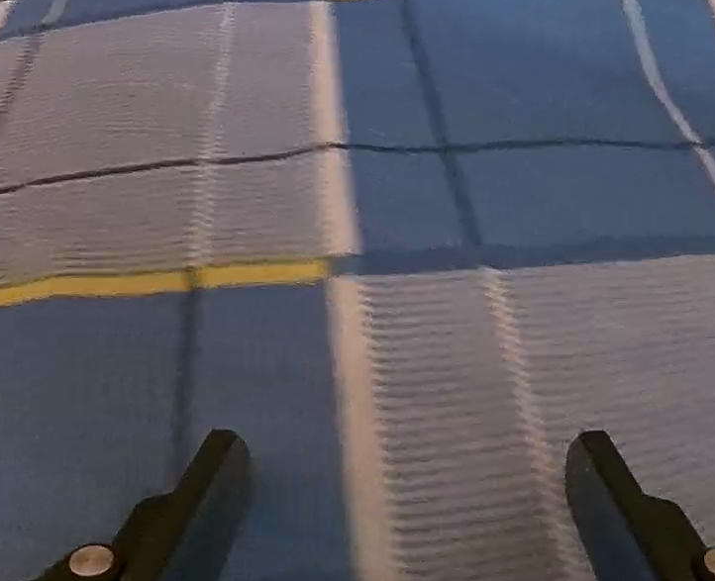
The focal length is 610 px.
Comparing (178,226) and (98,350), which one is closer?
(98,350)

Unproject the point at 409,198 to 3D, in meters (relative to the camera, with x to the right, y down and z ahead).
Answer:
(0.015, -0.026, 0.174)

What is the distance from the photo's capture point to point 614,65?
0.700 feet

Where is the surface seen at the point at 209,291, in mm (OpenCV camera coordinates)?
(-38, 0, 155)

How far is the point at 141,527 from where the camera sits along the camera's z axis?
0.270 feet

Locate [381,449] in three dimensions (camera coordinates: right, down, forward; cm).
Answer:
(0.5, 3.4, 12.8)

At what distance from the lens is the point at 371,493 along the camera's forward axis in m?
0.122

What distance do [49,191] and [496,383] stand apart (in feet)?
0.491

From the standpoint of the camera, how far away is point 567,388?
13.6cm

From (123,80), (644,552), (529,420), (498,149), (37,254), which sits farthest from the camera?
(123,80)

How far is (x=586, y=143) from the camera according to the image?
0.189 metres

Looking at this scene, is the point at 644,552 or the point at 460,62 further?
the point at 460,62

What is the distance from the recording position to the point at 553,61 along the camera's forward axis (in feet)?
0.709

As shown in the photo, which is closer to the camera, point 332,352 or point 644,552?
point 644,552

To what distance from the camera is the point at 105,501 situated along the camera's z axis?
0.121m

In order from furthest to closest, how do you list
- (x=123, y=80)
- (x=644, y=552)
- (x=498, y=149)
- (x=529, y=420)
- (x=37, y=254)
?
(x=123, y=80) → (x=498, y=149) → (x=37, y=254) → (x=529, y=420) → (x=644, y=552)

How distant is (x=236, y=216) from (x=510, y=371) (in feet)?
0.286

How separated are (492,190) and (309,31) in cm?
10.9

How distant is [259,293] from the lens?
154 mm

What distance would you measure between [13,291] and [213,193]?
67 mm

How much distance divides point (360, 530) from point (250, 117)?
138mm

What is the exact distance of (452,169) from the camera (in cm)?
18.1

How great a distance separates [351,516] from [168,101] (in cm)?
15.7
